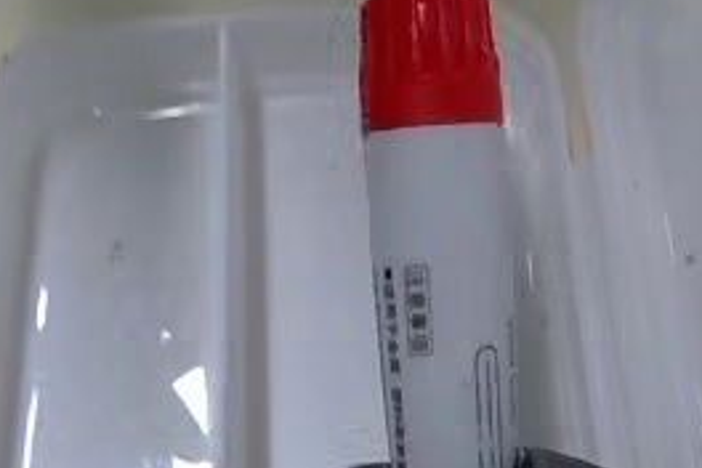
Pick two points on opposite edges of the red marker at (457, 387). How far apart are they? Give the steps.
True size ≈ 1.2 cm
Edge pixels: (384, 391), (517, 384)
Size in the image = √((517 − 384)² + (391 − 384)²) = 133 px
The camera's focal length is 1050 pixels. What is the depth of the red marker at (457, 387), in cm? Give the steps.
Depth = focal length × true size / size in the image = 1050 × 1.2 / 133 = 9.5 cm
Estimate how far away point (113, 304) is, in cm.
17.6
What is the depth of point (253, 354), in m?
0.171
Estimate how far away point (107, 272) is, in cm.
17.9
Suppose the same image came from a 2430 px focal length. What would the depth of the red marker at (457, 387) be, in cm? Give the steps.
Depth = focal length × true size / size in the image = 2430 × 1.2 / 133 = 21.9 cm
